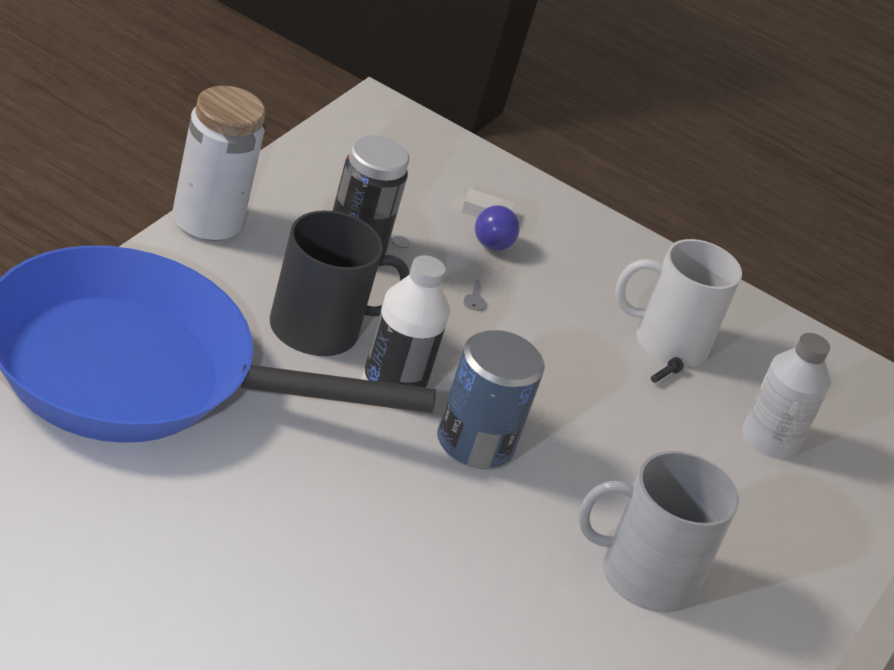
> Looking at this photo, what's the depth of the mug seen at (683, 300) (metres)? Tell me briefly.
1.99 m, roughly.
> Tell me the distance from the viewpoint to the jar seen at (373, 183). Measure in metres. Tell me briefly.
1.97 m.
> What's the z-distance of the spot at pixel (708, 537) from the camera (metres)? Tell me briefly.
Its depth is about 1.71 m.
